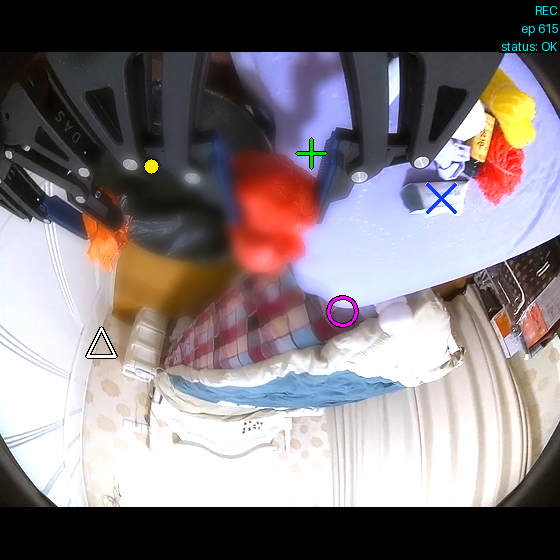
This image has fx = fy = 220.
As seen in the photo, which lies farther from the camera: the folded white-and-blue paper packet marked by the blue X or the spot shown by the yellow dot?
spot shown by the yellow dot
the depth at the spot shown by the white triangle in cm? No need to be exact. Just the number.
137
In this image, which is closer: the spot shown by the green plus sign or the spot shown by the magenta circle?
spot shown by the green plus sign
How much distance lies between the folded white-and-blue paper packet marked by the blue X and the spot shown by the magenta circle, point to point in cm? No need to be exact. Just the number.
33
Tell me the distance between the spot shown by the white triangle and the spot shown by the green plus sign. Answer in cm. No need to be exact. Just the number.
215
